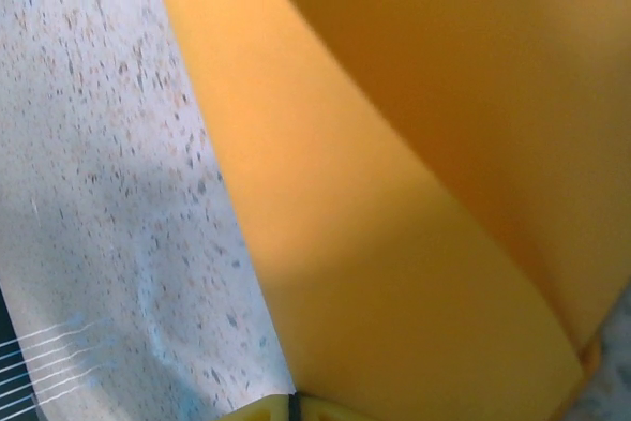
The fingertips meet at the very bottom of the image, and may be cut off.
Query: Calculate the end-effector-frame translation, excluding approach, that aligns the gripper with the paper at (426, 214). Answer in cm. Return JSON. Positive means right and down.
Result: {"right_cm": 1.8, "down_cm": -5.2}
